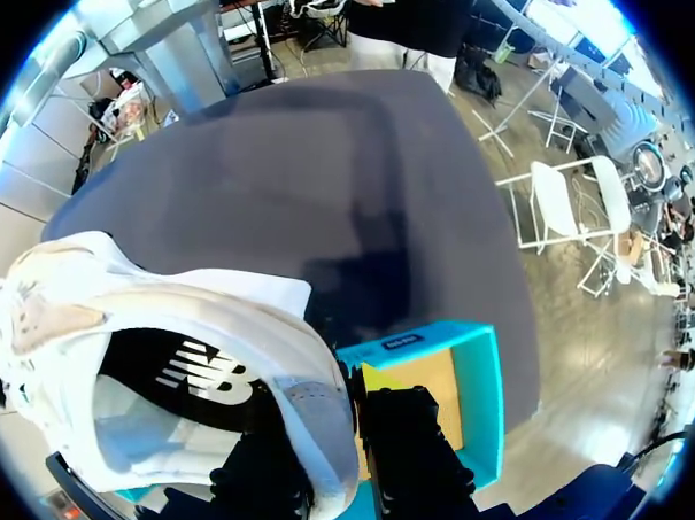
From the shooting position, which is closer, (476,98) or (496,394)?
(496,394)

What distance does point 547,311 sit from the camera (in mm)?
1238

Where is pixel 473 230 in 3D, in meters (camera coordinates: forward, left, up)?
(0.443, -0.255, 0.063)

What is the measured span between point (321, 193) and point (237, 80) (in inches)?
34.56

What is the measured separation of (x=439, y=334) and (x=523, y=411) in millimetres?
393

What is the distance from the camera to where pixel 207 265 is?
401 millimetres

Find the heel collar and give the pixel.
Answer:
(317, 417)

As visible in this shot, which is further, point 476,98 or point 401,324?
point 476,98

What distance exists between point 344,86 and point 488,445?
815 mm

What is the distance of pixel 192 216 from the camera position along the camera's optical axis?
416 mm

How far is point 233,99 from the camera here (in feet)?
1.565

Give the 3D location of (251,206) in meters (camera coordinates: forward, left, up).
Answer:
(0.426, 0.181, 0.103)

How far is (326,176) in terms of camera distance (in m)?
0.445

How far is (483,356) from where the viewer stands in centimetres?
29.0

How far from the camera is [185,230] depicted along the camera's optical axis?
0.410m

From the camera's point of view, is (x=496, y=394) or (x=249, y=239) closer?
(x=496, y=394)

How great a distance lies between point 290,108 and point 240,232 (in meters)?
0.315

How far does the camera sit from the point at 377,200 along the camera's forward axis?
44.1cm
